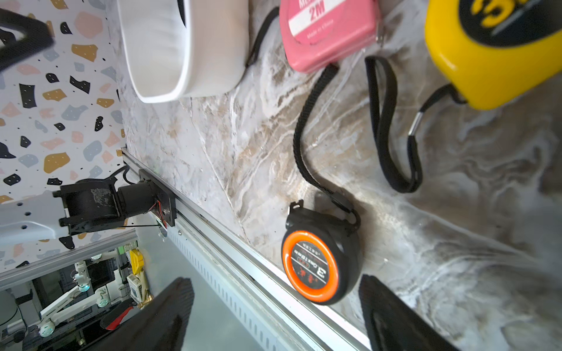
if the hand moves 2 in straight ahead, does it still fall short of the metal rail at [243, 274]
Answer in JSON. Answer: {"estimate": true}
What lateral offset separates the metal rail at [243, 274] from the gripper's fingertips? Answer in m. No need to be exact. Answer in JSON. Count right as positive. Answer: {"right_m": -0.05}
